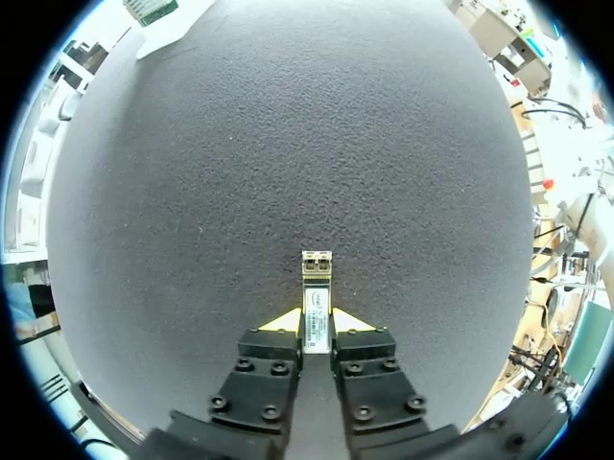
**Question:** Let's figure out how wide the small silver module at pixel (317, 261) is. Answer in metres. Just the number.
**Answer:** 0.014

